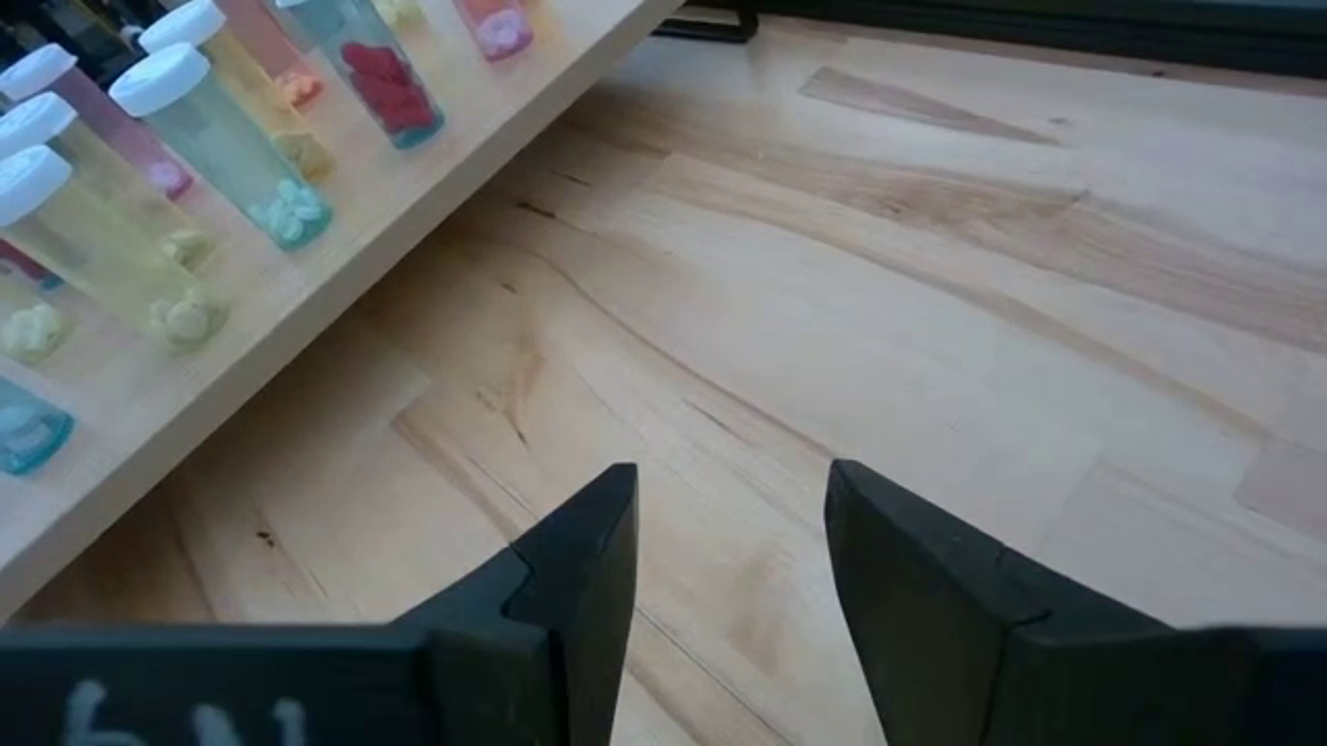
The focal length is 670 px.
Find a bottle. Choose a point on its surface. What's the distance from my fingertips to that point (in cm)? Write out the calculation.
Where the fingertips would meet: at (740, 487), depth ≈ 10.9 cm
Bottle: at (86, 239), depth ≈ 19.0 cm
Forward = object depth − fingertip depth = 19.0 − 10.9 = 8.1 cm
Right of the fingertips ≈ -17.9 cm
Down from the fingertips ≈ -5.7 cm
Straight-line distance = √(forward² + right² + down²) = √(8.1² + (-17.9)² + (-5.7)²) = 20.5 cm
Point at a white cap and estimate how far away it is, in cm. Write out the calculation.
Location: (158, 81)
Opposite edges: (118, 104), (202, 54)
Size in pixels = √((202 − 118)² + (104 − 54)²) = 98 px
True size ≈ 2.7 cm
Depth = focal length × true size / size in pixels = 670 × 2.7 / 98 = 18.5 cm
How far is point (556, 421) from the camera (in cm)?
20.9
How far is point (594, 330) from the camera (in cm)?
22.8
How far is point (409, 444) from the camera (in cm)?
22.3
